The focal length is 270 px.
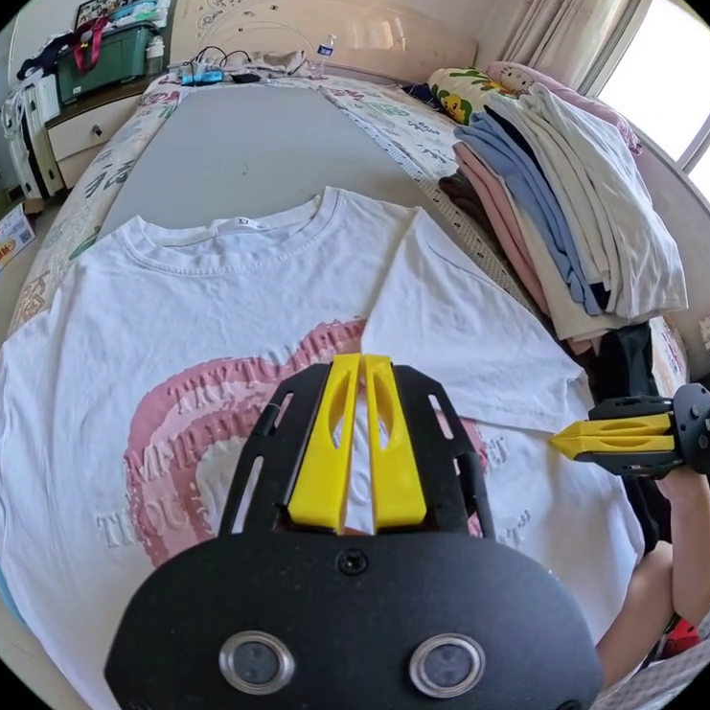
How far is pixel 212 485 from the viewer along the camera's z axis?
144mm

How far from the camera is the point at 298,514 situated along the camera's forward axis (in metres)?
0.061

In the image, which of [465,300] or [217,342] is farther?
[465,300]

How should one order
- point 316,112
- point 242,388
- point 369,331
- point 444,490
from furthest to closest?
point 316,112
point 369,331
point 242,388
point 444,490

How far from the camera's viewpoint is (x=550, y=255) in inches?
12.07

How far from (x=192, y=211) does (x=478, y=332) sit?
0.349 m

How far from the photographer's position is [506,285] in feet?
1.098

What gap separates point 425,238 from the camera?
12.01 inches

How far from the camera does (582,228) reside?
26.3 cm

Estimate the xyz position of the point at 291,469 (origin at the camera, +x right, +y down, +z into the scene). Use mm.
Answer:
(-18, 32, 71)

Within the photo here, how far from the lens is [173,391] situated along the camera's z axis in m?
0.166

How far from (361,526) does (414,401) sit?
10.8 cm

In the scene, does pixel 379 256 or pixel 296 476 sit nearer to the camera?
pixel 296 476

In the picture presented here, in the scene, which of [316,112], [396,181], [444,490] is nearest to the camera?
[444,490]

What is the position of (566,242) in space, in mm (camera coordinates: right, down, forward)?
(296, -156, 286)

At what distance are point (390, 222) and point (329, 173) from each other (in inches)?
5.73

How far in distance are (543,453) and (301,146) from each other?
1.891ft

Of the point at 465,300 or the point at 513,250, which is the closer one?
the point at 465,300

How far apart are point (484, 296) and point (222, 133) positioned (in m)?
0.553

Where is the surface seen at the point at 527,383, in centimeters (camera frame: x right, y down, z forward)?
(17.4, 2.9, 23.8)

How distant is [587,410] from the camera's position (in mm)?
252

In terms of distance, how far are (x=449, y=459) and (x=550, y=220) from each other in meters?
0.409

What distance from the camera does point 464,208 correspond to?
0.412 m
